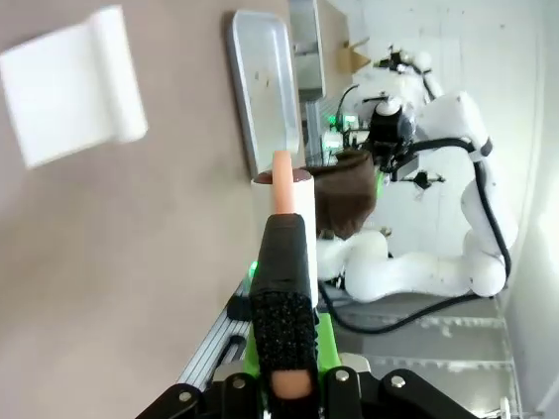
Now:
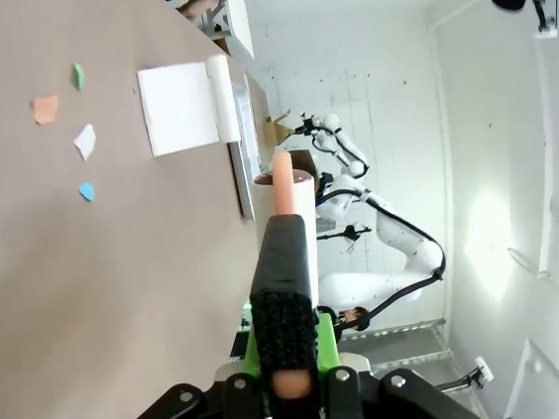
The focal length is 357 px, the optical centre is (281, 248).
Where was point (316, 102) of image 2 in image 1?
[403, 32]
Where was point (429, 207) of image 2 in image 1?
[512, 165]
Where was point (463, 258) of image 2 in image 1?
[536, 228]
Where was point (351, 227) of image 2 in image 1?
[423, 174]
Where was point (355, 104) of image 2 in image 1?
[446, 40]
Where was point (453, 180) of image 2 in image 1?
[541, 142]
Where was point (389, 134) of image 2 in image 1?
[479, 77]
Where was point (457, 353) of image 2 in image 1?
[511, 325]
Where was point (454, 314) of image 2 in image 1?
[517, 284]
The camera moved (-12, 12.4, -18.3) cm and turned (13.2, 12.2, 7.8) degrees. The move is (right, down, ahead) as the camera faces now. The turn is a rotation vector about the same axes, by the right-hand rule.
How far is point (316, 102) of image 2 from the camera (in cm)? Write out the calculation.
Same point in image 1: (403, 32)
Lens distortion: too large to triangulate
Depth: about 376.7 cm
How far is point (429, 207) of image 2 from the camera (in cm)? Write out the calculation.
Same point in image 1: (512, 165)
Lens distortion: too large to triangulate
Depth: about 390.8 cm
